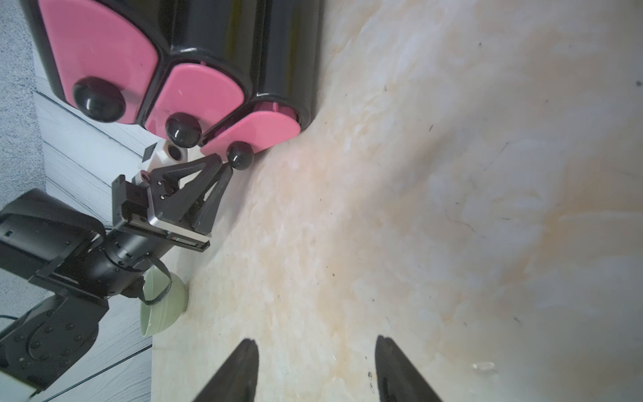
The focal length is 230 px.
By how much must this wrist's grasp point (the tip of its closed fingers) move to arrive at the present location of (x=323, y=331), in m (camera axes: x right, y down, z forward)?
(0.004, 0.040, 0.088)

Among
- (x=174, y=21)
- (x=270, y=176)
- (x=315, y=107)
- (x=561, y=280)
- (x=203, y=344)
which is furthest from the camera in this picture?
(x=203, y=344)

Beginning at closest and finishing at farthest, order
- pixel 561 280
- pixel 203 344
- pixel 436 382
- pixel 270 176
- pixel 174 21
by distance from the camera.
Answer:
pixel 561 280 → pixel 436 382 → pixel 174 21 → pixel 270 176 → pixel 203 344

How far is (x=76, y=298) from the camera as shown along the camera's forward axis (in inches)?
8.81

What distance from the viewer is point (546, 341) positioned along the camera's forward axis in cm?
9.5

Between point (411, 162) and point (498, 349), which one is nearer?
point (498, 349)

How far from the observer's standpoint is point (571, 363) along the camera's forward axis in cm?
8.9

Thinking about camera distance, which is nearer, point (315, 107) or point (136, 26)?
point (136, 26)

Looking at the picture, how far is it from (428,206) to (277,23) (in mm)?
187

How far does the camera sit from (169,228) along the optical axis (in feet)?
0.757

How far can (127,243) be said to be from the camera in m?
0.237

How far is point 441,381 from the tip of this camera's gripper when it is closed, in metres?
0.078

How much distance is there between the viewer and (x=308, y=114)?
8.11 inches

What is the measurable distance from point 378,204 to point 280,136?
0.121m

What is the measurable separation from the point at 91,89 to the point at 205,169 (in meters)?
0.094

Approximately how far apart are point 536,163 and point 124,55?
23.2 centimetres

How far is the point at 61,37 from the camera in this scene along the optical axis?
125 mm

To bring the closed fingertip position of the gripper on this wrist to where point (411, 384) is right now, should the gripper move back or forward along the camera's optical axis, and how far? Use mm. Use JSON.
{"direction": "back", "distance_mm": 29}

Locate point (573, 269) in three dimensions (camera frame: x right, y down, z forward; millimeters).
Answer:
(105, 21, 92)

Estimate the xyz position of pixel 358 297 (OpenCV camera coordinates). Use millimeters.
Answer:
(30, 58, 163)

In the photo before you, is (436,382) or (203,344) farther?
(203,344)

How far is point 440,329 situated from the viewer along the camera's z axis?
0.406 feet

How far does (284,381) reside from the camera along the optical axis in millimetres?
211

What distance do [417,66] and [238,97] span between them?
129 millimetres

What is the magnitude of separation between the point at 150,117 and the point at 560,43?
0.874 feet

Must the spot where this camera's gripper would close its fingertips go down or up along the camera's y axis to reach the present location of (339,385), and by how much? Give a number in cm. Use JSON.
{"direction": "down", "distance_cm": 6.9}

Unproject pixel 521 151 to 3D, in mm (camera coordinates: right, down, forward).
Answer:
(97, -27, 107)
